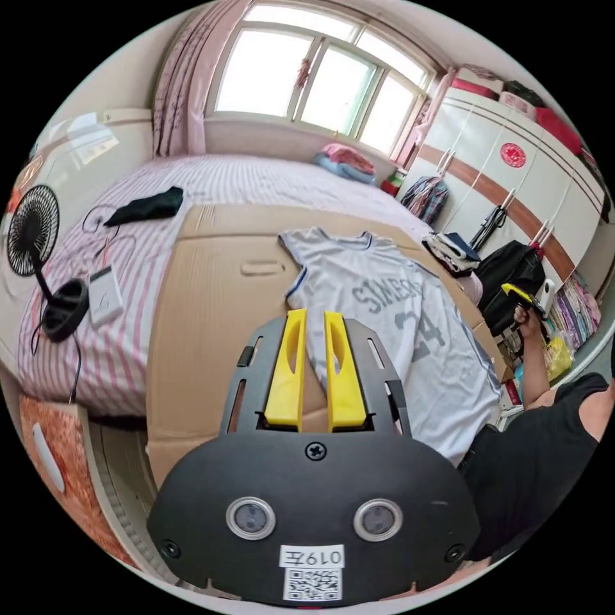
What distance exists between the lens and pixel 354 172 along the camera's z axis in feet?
4.826

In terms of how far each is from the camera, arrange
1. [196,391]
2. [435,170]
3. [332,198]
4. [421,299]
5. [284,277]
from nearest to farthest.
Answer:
1. [196,391]
2. [284,277]
3. [421,299]
4. [332,198]
5. [435,170]

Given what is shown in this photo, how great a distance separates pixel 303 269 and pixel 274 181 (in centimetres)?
83.7

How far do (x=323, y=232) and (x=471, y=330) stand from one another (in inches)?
24.46

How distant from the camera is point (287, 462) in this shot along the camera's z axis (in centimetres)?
4.2

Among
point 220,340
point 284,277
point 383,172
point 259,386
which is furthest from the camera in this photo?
point 383,172

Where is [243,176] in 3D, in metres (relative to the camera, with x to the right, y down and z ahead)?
(-0.397, -0.807, 0.858)

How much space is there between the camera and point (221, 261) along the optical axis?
37.9cm

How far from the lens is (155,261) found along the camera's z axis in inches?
13.08

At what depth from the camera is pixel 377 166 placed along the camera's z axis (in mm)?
1881

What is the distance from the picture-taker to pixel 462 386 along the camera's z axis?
0.344 metres

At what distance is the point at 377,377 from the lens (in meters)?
0.075

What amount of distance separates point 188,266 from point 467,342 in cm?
80.2

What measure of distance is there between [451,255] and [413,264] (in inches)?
15.37

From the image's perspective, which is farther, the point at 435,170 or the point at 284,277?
the point at 435,170

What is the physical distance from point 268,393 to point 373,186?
2295mm

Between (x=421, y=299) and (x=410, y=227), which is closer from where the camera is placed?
(x=421, y=299)

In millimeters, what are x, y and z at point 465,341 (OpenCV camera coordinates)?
(487, 94, 435)

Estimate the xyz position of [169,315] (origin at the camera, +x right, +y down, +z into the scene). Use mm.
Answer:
(-253, 7, 266)

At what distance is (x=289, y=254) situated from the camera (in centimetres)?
45.9

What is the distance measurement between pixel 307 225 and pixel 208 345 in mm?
508

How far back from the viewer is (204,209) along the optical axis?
0.508 metres

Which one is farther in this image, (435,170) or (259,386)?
(435,170)
